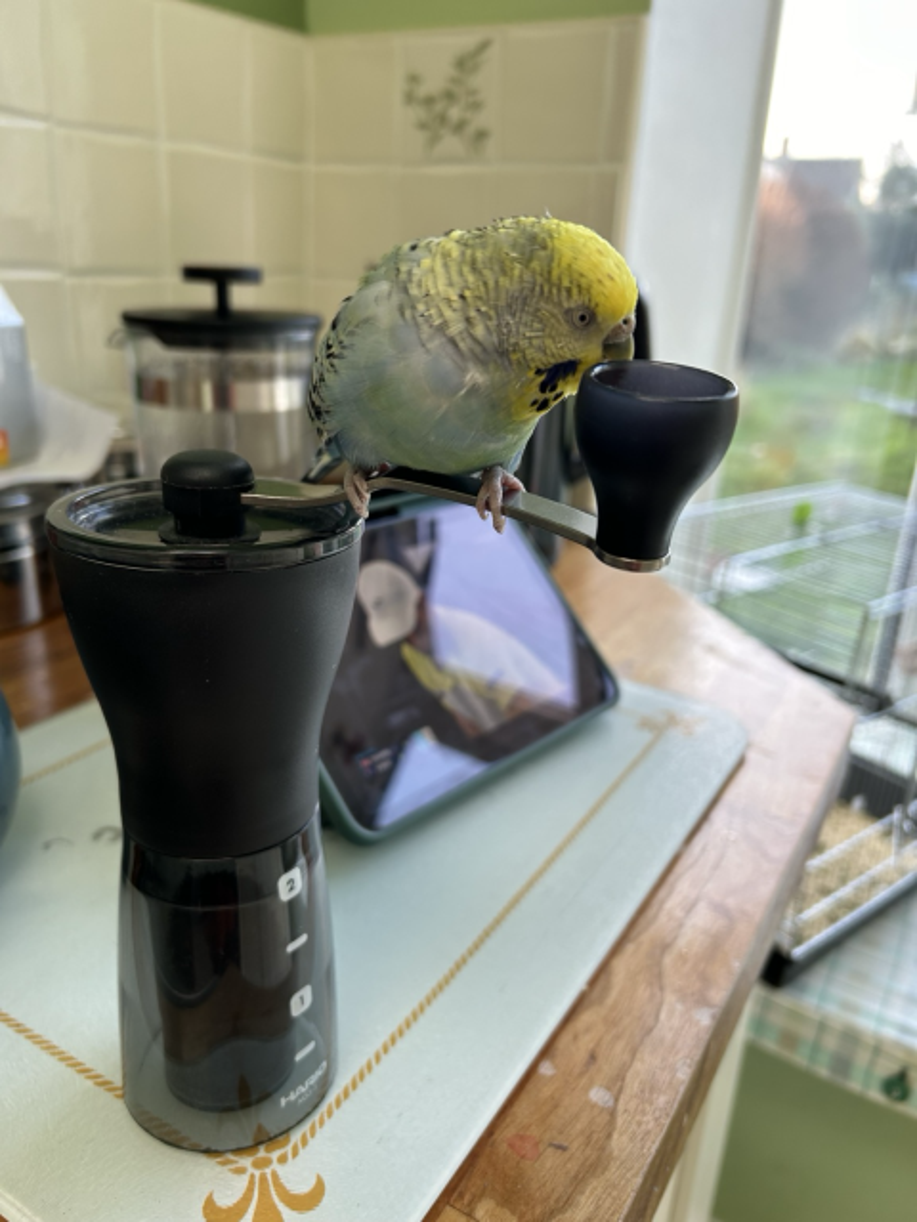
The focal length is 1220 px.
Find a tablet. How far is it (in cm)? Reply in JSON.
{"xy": [447, 669], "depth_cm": 47.5}
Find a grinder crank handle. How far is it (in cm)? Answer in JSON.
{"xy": [451, 491], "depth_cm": 30.6}
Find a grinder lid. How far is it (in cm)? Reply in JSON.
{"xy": [193, 520], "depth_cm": 27.8}
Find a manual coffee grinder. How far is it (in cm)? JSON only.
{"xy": [249, 722], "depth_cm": 28.4}
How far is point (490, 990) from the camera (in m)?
0.36
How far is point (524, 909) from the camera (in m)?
0.39
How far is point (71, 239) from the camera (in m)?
0.63
